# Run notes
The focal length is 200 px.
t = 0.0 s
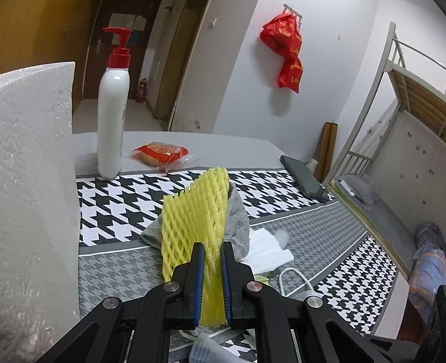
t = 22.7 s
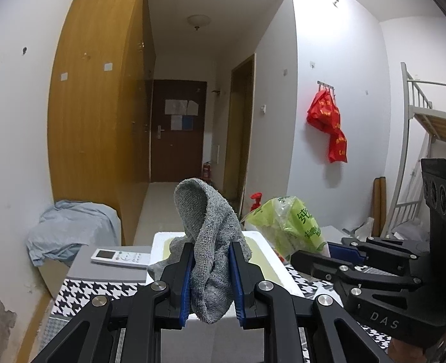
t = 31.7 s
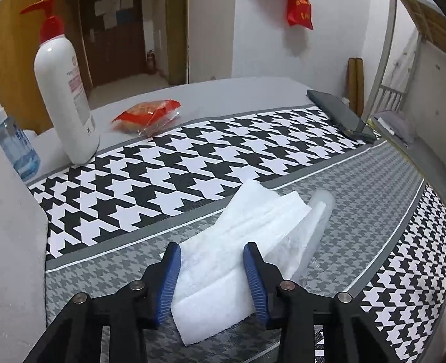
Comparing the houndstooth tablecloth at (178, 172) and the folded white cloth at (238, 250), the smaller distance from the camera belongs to the folded white cloth.
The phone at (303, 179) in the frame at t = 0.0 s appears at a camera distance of 42.0 centimeters.
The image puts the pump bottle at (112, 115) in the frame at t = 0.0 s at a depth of 19.6 centimeters.
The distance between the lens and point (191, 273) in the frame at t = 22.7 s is 8.7 centimeters.
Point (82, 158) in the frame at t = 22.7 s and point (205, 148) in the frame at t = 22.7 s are 290.9 centimeters apart.
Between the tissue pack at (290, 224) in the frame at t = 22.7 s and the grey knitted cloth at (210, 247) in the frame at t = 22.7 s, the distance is 8.4 centimeters.
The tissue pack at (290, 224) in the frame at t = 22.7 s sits 14.7 centimeters from the camera.
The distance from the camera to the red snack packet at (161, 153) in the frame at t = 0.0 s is 29.5 centimeters.
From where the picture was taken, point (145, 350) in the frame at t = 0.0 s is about 3.8 centimeters away.
